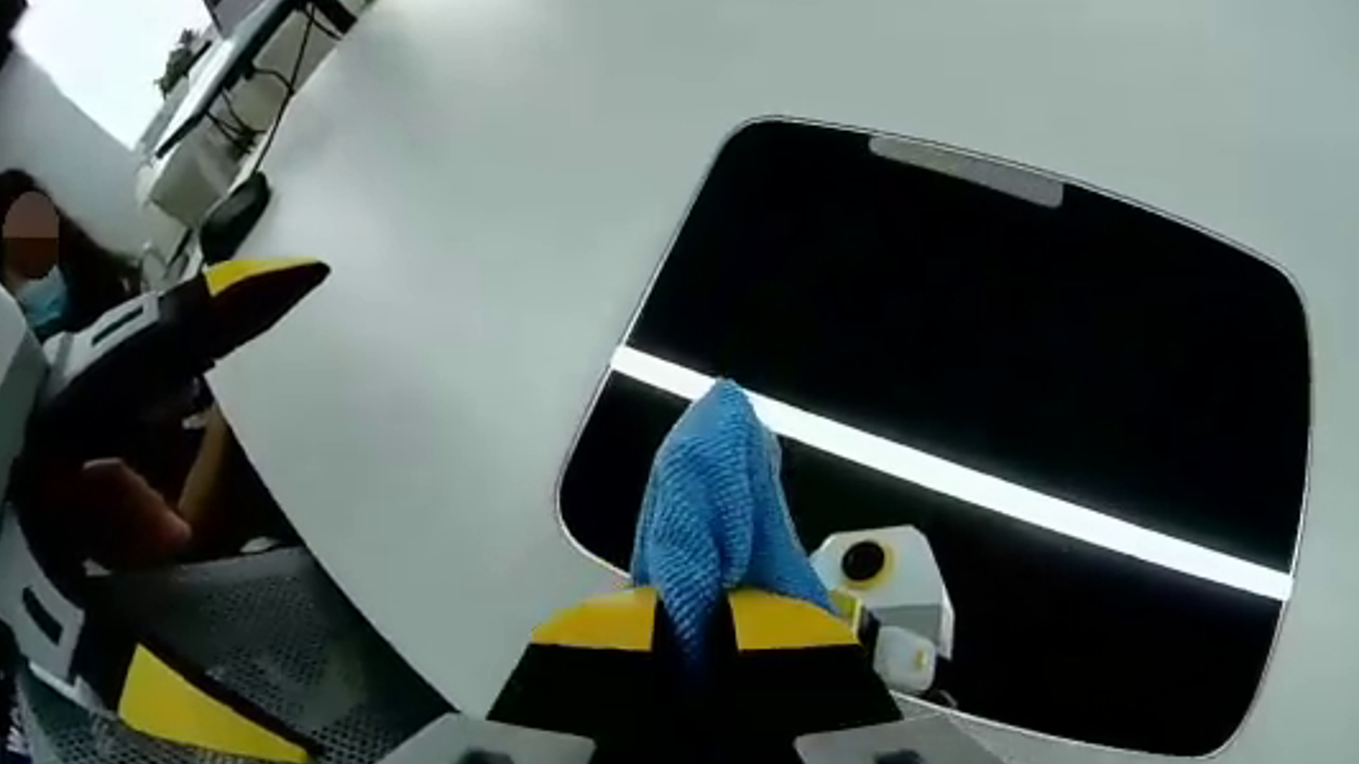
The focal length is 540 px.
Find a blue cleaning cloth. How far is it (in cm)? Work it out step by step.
Position in the image: (716, 522)
Opposite edges: (634, 555), (780, 493)
Size in pixels = √((780 − 634)² + (555 − 493)²) = 159 px
Actual size ≈ 3.4 cm
Distance from the camera = focal length × actual size ÷ size in pixels = 540 × 3.4 ÷ 159 = 11.5 cm
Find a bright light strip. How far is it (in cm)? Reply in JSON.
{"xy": [869, 450], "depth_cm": 13.1}
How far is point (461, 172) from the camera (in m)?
0.251
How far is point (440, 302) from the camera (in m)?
0.216
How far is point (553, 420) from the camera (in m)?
0.173
